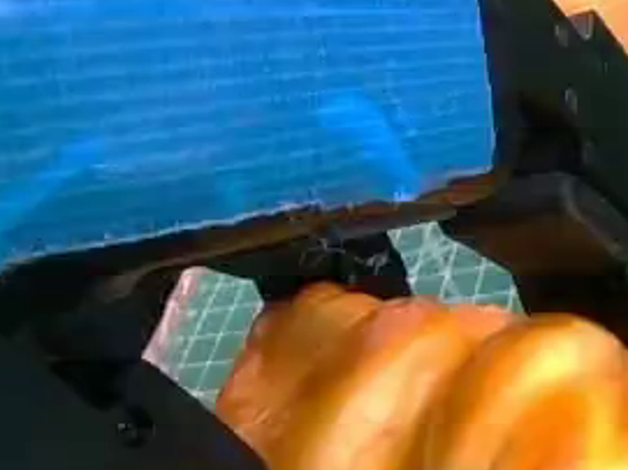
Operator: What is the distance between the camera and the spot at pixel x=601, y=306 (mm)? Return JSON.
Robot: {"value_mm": 123}
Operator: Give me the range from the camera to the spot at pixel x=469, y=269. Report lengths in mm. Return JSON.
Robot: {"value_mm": 215}
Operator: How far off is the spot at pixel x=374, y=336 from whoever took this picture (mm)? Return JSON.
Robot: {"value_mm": 122}
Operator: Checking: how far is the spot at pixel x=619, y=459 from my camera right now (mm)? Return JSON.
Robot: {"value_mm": 106}
